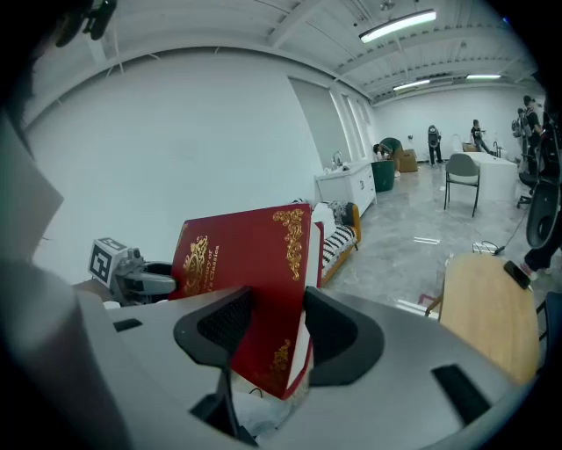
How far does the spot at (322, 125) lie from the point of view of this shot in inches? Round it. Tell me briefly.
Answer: Roughly 80 inches.
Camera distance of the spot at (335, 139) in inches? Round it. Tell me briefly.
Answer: 90 inches or so.
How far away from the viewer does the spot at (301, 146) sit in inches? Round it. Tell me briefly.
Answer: Roughly 61 inches.
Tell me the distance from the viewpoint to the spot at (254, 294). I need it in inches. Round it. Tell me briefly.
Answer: The camera is 4 inches from the spot at (254, 294).
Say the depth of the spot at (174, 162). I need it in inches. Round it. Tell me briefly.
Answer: Close to 31 inches.
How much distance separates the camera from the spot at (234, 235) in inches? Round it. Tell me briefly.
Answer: 5 inches, roughly.
